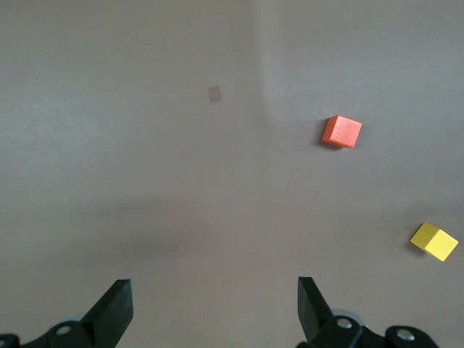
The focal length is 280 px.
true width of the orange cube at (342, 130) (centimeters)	6.2
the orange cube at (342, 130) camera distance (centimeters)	52.0
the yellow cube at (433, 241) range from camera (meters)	0.552
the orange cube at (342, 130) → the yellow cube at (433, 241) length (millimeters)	291
